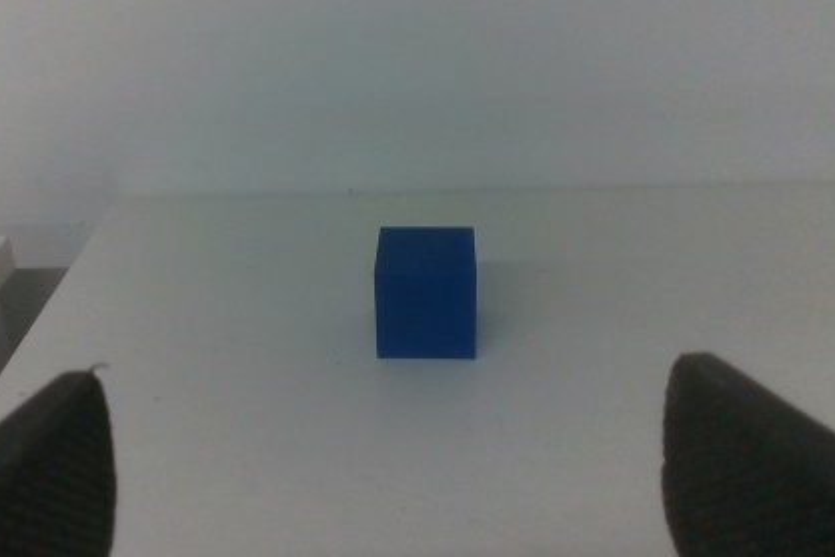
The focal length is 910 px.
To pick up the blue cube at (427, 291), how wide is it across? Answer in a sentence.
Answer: The width across the blue cube at (427, 291) works out to 4.8 centimeters.
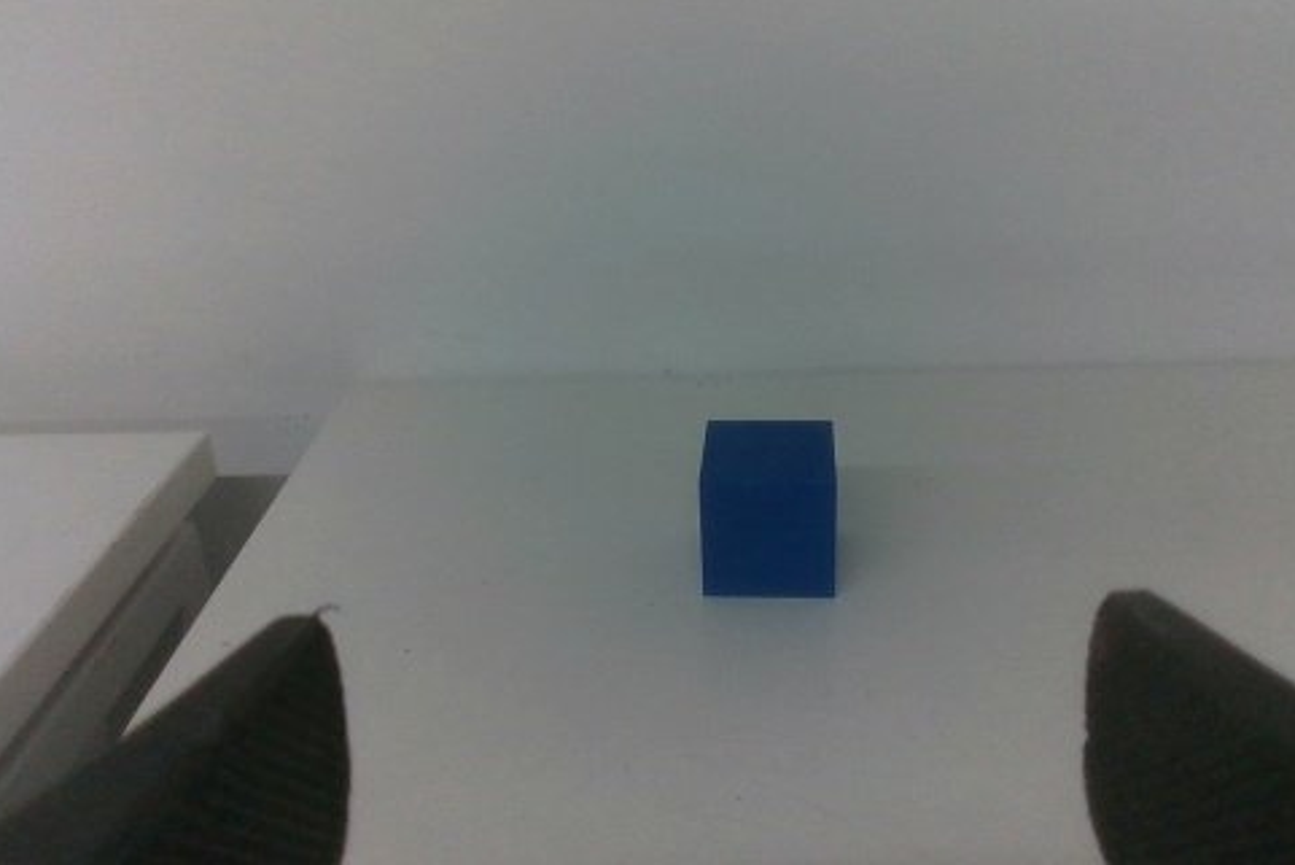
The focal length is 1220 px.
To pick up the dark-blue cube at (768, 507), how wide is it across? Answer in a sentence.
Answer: The width across the dark-blue cube at (768, 507) works out to 4.8 centimeters.
